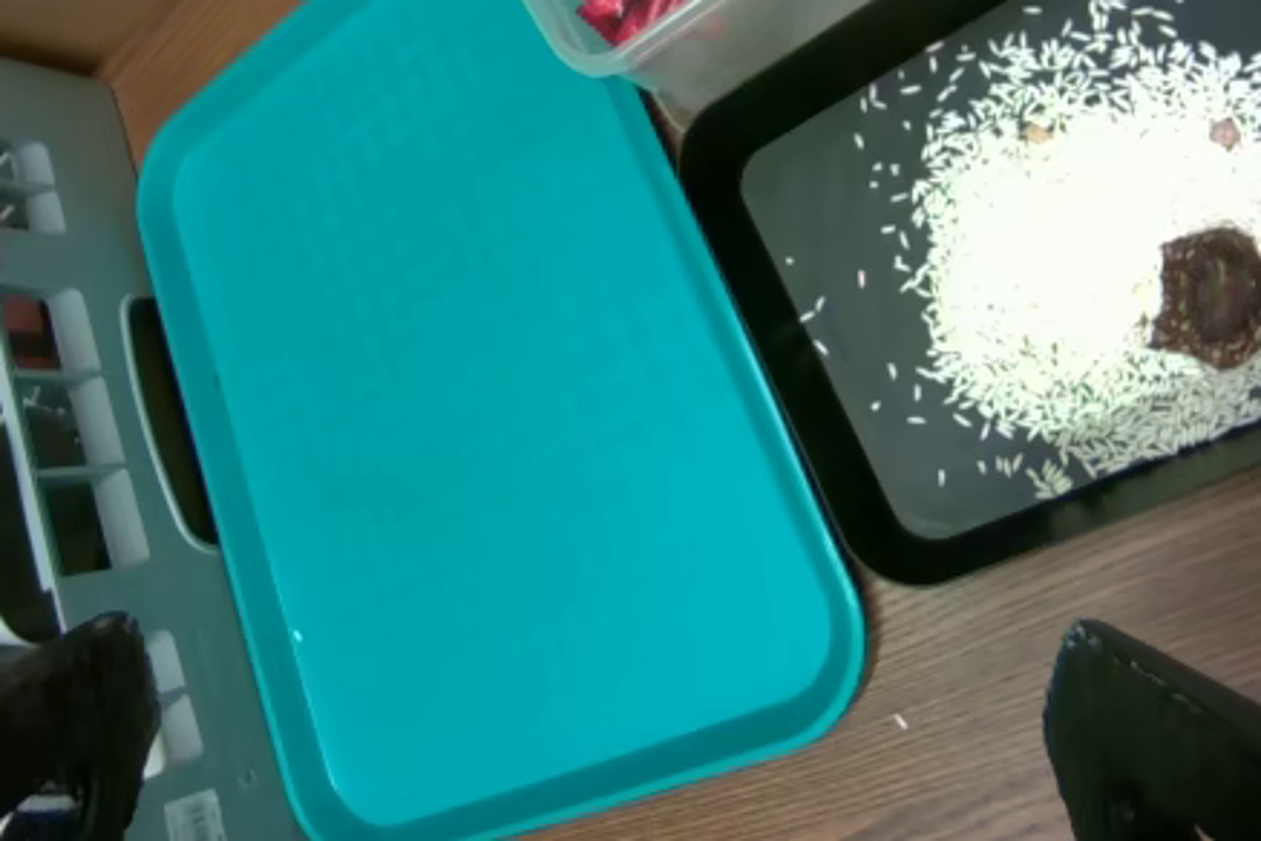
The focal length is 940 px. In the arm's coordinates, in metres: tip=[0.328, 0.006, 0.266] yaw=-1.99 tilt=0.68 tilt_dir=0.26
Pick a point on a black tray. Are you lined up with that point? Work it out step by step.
Black tray: pixel (922, 534)
Where the gripper would land if lowered vertically: (943, 479)
Gap right in the image ~ -0.007 m
Gap up in the image ~ -0.021 m
Image right, in the arm's axes = (cos(yaw), sin(yaw)) = (cos(-1.99), sin(-1.99)) = (-0.407, -0.913)
Image up, in the arm's axes = (-sin(yaw), cos(yaw)) = (0.913, -0.407)
Move = gap right * image right + gap up * image up = -0.007 * (-0.407, -0.913) + (-0.021) * (0.913, -0.407) = (-0.016, 0.015) m
Target = tip + move = (0.328, 0.006) + (-0.016, 0.015) = (0.312, 0.021) m
Length of the move = sqrt((-0.016)**2 + 0.015**2) = 0.022 m
Lined up (within 0.02 m)? 0.022 >= 0.02, so no
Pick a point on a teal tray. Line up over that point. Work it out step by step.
Teal tray: pixel (551, 606)
Where the gripper would land if lowered vertically: (943, 479)
Gap right in the image ~ -0.164 m
Gap up in the image ~ -0.062 m
Image right, in the arm's axes = (cos(yaw), sin(yaw)) = (cos(-1.99), sin(-1.99)) = (-0.407, -0.913)
Image up, in the arm's axes = (-sin(yaw), cos(yaw)) = (0.913, -0.407)
Move = gap right * image right + gap up * image up = -0.164 * (-0.407, -0.913) + (-0.062) * (0.913, -0.407) = (0.010, 0.175) m
Target = tip + move = (0.328, 0.006) + (0.010, 0.175) = (0.338, 0.181) m
Length of the move = sqrt(0.010**2 + 0.175**2) = 0.175 m
Lined up before the move (within 0.02 m)? 0.175 >= 0.02, so no
